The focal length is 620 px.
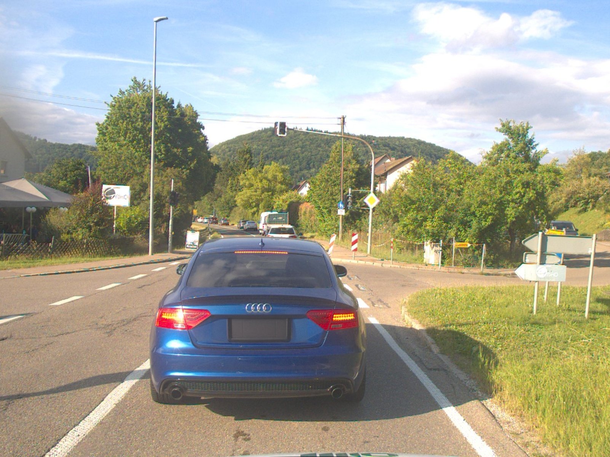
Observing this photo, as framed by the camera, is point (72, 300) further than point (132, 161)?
No

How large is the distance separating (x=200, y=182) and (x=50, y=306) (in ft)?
201

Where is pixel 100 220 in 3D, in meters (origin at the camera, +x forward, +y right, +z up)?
(28.91, -9.55, 0.37)

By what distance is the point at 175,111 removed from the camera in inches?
2845

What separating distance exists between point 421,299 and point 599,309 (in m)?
4.38

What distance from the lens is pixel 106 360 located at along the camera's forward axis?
7.06 metres

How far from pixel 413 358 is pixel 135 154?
213 feet

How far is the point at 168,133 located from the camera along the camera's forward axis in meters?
68.2

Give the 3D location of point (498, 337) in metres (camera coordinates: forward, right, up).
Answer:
(8.28, 2.62, -1.41)

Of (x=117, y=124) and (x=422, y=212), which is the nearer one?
(x=422, y=212)

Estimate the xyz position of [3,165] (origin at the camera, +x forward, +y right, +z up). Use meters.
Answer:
(52.80, -25.65, 5.09)

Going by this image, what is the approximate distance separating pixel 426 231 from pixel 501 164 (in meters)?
4.76

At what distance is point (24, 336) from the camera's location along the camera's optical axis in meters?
8.84

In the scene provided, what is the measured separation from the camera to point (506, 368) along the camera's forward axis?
6276 mm

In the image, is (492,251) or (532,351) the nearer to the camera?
(532,351)

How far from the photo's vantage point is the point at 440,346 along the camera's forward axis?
7901 mm

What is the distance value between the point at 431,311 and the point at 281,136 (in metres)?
21.6

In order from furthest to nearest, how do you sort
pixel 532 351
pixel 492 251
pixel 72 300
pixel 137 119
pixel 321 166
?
pixel 137 119 → pixel 321 166 → pixel 492 251 → pixel 72 300 → pixel 532 351

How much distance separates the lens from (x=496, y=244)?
91.7 feet

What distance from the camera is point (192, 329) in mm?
4585

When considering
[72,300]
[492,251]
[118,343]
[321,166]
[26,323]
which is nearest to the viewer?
[118,343]

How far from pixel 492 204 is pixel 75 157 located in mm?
35891

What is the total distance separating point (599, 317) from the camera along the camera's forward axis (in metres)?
12.0
